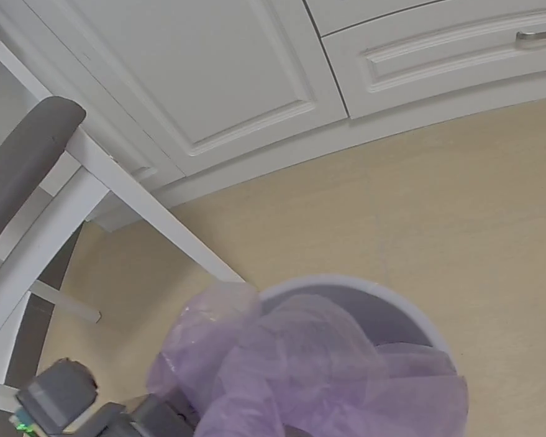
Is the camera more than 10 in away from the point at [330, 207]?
Yes.
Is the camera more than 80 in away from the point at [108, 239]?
No.
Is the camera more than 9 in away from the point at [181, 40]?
Yes.
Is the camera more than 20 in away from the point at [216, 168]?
Yes.
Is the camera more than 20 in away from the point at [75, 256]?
Yes.
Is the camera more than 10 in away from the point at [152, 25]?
Yes.
